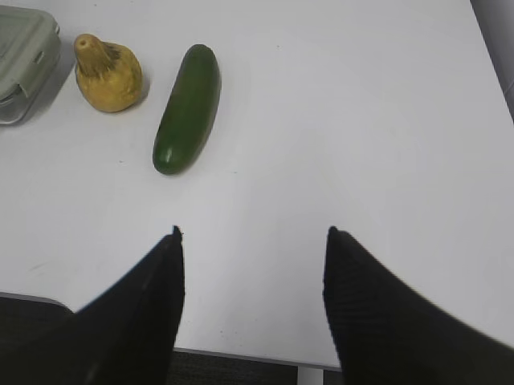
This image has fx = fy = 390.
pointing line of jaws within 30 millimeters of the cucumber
No
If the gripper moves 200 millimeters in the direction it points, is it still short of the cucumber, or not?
Yes
